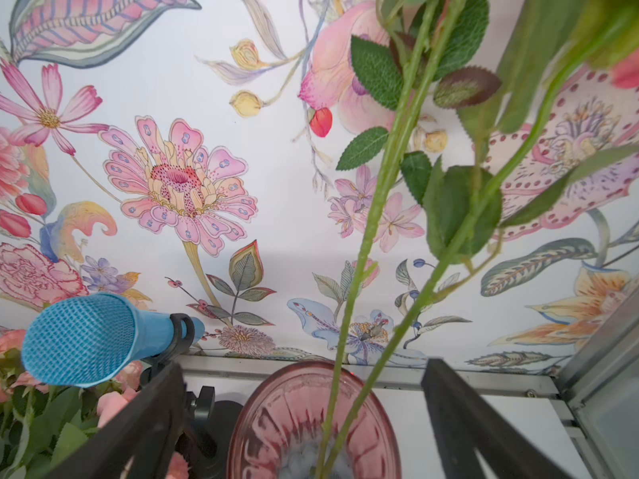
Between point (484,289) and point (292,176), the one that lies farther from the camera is point (484,289).
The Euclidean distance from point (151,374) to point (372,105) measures 27.1 centimeters.
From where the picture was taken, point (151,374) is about 21.7 centimeters away.
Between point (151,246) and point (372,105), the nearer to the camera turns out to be point (372,105).
